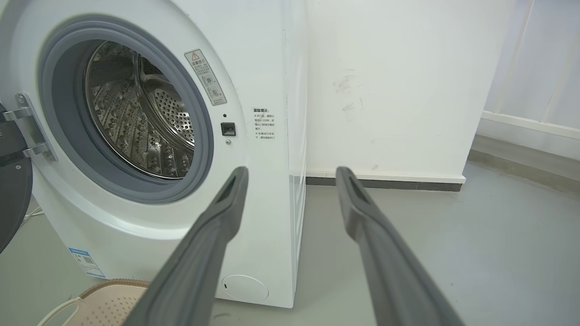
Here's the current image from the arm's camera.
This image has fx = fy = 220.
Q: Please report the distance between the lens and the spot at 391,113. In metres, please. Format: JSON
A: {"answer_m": 0.891}
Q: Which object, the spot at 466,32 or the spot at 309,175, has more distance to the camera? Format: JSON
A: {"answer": "spot at 309,175"}
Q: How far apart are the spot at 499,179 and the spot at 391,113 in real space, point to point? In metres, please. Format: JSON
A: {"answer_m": 0.698}
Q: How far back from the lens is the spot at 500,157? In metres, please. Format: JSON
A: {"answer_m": 1.145}
